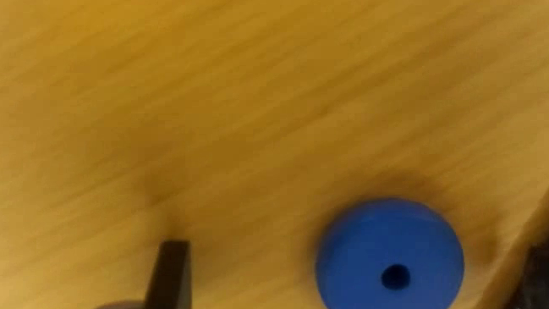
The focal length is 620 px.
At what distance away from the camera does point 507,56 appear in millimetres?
154

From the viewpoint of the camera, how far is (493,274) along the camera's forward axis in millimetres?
173

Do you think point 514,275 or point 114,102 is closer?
point 114,102

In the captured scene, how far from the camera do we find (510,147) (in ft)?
0.53

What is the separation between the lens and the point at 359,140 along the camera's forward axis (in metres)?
0.16

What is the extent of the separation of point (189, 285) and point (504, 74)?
0.09 metres

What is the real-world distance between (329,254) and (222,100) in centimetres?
4.7

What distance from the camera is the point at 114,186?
15.2 centimetres

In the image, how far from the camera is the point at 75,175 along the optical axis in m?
0.15

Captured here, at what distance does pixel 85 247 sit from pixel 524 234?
0.382ft

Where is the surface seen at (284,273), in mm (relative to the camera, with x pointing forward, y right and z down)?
(165, 3, 32)

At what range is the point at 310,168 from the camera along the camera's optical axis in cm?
15.7

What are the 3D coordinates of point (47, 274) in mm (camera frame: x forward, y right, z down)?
(157, -59, 31)

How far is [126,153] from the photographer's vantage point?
0.491 feet

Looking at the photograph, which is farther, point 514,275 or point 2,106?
point 514,275

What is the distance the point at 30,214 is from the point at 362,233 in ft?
0.27

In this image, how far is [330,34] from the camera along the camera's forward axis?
0.483ft

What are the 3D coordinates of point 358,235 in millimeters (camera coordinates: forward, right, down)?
(154, 21, 20)

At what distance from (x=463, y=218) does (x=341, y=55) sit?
0.06 meters

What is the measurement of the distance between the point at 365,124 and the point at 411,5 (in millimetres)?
30
